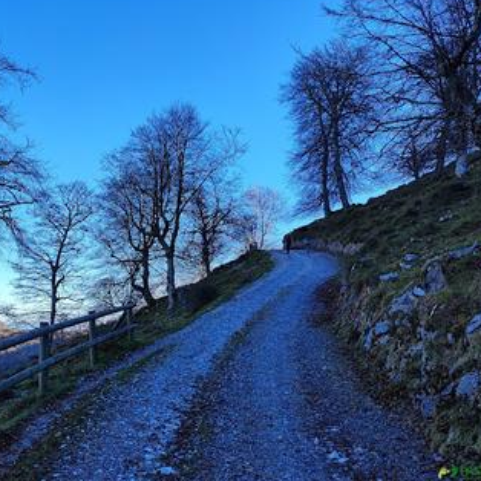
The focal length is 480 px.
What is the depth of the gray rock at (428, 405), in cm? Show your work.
Endpoints: (427, 395), (427, 417)
Physical span ≈ 28.7 cm
Apparent span = 417 - 395 = 22 px
Distance = focal length * physical span / apparent span = 480 * 28.7 / 22 = 626.2 cm
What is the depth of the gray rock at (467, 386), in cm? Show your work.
Endpoints: (467, 372), (467, 397)
Physical span ≈ 30.2 cm
Apparent span = 397 - 372 = 25 px
Distance = focal length * physical span / apparent span = 480 * 30.2 / 25 = 579.8 cm
